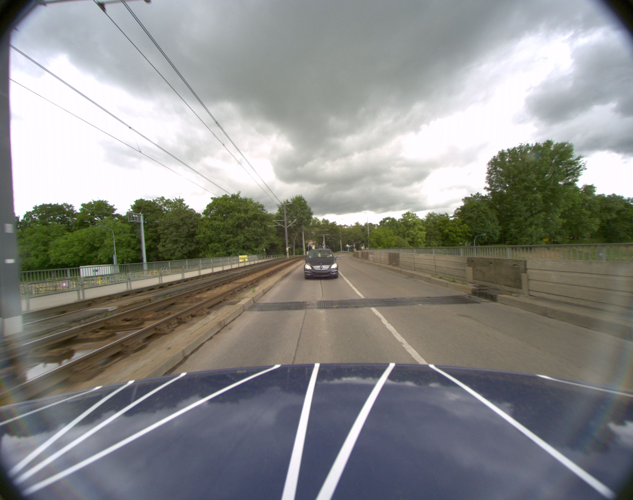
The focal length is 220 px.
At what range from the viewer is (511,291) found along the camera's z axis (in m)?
5.72

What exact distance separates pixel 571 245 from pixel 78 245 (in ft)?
467

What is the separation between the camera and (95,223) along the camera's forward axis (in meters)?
60.9

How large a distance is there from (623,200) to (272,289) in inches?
4689

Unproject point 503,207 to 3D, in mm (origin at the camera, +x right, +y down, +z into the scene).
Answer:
(62078, -15054, 74108)

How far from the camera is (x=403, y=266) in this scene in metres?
13.1

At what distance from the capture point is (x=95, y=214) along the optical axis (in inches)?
2351

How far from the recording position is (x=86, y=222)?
60.4m

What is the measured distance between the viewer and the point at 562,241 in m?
75.8

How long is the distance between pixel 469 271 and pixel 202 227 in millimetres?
48524

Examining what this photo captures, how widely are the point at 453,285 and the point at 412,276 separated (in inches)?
117

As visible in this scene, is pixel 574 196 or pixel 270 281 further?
pixel 574 196

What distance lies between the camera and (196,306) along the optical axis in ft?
22.8

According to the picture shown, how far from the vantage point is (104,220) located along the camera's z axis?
52037mm

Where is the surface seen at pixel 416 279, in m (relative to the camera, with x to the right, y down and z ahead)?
(4.59, 1.25, 10.36)

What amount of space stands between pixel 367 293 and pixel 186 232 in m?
51.3

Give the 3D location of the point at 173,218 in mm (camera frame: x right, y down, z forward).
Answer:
(-31732, -7412, 48915)

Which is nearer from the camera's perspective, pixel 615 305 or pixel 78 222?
pixel 615 305

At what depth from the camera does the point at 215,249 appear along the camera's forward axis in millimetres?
44348

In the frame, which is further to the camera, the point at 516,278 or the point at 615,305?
the point at 516,278

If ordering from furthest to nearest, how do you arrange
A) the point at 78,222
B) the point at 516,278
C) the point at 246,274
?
the point at 78,222 > the point at 246,274 > the point at 516,278

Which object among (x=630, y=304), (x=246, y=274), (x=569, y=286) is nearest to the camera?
(x=630, y=304)

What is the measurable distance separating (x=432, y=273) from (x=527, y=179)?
8438 cm
